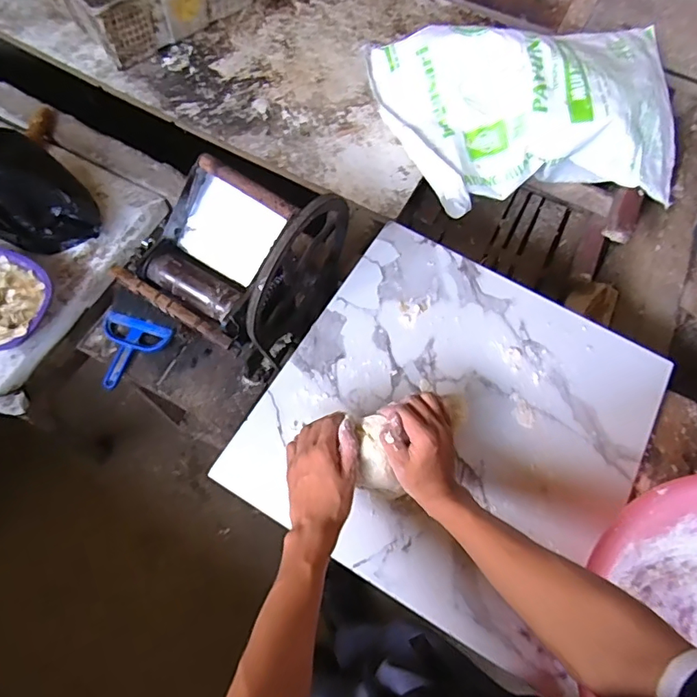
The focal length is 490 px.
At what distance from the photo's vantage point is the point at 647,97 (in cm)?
107.7

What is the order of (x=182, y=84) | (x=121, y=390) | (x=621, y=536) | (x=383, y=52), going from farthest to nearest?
(x=121, y=390) > (x=182, y=84) > (x=383, y=52) > (x=621, y=536)

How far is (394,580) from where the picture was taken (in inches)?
23.88

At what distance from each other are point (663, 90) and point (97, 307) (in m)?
1.35

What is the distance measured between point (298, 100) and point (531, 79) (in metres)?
0.55

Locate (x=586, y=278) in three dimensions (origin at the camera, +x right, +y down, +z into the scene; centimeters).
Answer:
(57.1, -16.9, 118.5)

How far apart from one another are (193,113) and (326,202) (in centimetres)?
73.3

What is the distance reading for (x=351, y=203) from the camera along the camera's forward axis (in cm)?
112.7

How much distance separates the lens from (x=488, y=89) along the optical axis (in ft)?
3.56

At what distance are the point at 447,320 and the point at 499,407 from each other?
153 millimetres

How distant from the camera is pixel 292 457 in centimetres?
58.7

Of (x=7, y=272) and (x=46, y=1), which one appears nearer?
(x=7, y=272)

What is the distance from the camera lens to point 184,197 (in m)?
0.78

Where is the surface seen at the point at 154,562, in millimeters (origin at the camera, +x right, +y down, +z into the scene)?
(-590, 650, 1495)

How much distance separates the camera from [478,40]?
42.23 inches

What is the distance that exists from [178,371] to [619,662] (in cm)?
80.6

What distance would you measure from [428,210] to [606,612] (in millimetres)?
1060

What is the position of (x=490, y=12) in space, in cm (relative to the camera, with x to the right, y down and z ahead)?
(41.2, -97.1, 142.6)

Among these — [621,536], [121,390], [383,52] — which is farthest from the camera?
[121,390]

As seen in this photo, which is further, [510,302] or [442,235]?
[442,235]

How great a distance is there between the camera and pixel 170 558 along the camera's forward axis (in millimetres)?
1501

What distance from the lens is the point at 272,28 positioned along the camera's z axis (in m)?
1.34

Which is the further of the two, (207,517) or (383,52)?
(207,517)
